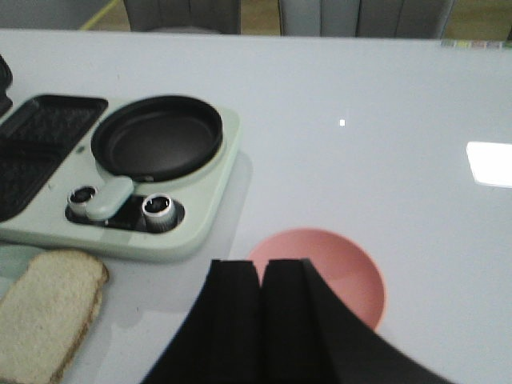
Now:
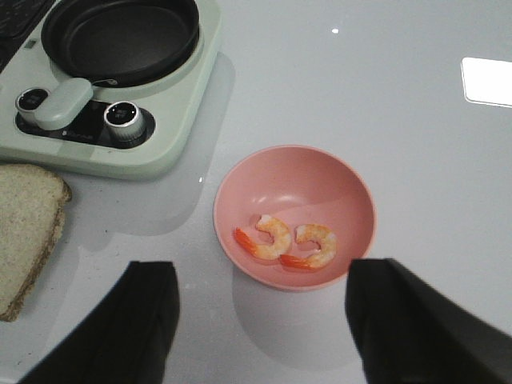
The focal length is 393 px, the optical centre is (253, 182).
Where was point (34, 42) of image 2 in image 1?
[83, 148]
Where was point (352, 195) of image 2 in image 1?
[361, 271]
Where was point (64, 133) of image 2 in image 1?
[106, 222]
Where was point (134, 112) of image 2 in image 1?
[167, 203]
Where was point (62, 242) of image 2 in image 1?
[98, 319]
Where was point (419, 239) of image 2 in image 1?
[430, 314]
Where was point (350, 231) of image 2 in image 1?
[362, 305]
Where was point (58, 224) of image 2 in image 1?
[97, 302]
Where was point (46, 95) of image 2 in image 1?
[94, 191]
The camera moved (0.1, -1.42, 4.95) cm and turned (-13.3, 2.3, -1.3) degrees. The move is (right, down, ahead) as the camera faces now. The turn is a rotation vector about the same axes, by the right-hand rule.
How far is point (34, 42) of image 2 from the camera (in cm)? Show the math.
In image 1: (83, 148)
Lens distortion: small
Corrected for the turn = (83, 148) rotated by (13.3, -2.3, 1.3) degrees = (57, 46)
Parallax in x = 57 - 34 = 23 px
Pixels from centre = 57 - 253 = -196 px
Depth = (focal length * move right - pixels from centre * move ahead) / parallax = (393 * 0.1 - (-196) * 4.95) / 23 = (39.3 - (-970.2)) / 23 = 1009.5 / 23 = 43.9 cm
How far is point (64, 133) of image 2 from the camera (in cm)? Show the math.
In image 1: (106, 222)
Lens distortion: small
Corrected for the turn = (106, 222) rotated by (13.3, -2.3, 1.3) degrees = (87, 127)
Parallax in x = 87 - 64 = 23 px
Pixels from centre = 87 - 253 = -166 px
Depth = (focal length * move right - pixels from centre * move ahead) / parallax = (393 * 0.1 - (-166) * 4.95) / 23 = (39.3 - (-821.7)) / 23 = 861 / 23 = 37.4 cm
